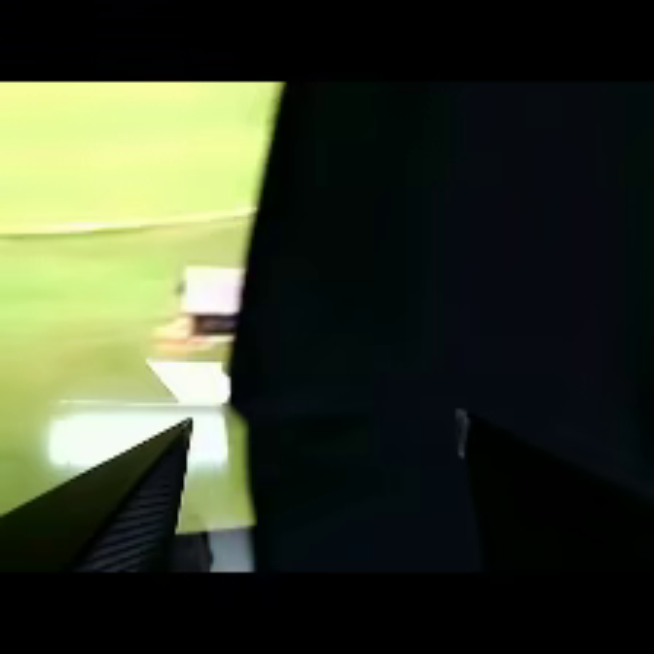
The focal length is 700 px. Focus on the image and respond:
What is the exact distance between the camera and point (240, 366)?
0.638ft

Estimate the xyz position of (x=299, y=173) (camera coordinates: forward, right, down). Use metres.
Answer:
(0.186, -0.001, -0.044)

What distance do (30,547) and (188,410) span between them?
12.4 cm

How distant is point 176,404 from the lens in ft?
0.627

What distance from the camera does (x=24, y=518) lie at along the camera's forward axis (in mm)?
74

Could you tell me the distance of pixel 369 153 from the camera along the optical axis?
19.2 cm

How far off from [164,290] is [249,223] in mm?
28

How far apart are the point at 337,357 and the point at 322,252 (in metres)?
0.031

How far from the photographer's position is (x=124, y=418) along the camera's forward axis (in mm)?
187

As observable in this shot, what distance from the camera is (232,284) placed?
18.7 centimetres

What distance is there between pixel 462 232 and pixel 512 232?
1.8cm

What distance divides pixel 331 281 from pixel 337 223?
0.016 meters

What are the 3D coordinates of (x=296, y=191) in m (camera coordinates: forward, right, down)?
(0.187, -0.002, -0.039)

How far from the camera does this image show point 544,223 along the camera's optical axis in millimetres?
220

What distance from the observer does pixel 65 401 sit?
0.182 m

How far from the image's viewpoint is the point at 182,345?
0.187 metres

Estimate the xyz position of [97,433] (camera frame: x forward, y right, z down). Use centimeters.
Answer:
(18.7, -5.5, 2.5)

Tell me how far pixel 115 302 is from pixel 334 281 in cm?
6.0
